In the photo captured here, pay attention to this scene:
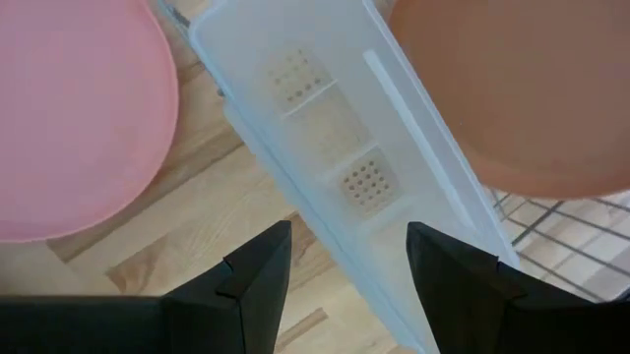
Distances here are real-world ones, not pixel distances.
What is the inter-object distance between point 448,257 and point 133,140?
243 millimetres

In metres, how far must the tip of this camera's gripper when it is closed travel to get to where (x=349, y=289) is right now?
0.210

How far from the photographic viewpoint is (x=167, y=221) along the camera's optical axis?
0.254m

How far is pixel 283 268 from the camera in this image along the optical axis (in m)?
0.091

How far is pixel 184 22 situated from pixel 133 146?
10.1 cm

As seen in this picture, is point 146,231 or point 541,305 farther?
point 146,231

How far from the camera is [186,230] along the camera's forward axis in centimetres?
25.9

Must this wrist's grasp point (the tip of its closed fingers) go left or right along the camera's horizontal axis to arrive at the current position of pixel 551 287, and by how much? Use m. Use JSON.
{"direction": "right", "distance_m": 0.035}

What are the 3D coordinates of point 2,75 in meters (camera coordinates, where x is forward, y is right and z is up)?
(0.216, -0.216, 0.072)

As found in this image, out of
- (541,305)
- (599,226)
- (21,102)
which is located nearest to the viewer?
(541,305)

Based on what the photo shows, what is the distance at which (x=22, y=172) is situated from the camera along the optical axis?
0.227m

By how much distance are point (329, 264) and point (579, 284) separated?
31.9cm

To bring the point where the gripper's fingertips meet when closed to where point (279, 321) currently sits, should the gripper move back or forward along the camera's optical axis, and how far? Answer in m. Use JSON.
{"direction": "back", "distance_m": 0.020}

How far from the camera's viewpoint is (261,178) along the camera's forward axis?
0.267 meters

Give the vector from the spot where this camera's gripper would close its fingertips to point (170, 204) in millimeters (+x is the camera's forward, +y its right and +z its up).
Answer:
(143, -128, 0)

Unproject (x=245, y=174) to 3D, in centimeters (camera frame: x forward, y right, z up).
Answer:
(26.4, -6.0, 0.4)

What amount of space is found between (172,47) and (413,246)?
23.2 cm

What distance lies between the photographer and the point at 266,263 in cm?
7.4

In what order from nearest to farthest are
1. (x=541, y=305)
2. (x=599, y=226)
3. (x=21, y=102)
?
(x=541, y=305)
(x=21, y=102)
(x=599, y=226)

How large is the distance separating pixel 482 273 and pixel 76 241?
28.2cm

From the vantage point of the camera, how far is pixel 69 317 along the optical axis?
0.035 m

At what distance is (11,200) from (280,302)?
25.3 centimetres

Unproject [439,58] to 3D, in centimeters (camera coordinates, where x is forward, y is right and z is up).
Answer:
(26.9, 10.3, 10.3)

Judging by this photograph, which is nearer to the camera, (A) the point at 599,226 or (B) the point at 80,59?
(B) the point at 80,59

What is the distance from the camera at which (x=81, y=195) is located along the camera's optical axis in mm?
237

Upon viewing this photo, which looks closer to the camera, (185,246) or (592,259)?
(185,246)

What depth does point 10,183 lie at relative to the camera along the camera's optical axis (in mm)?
226
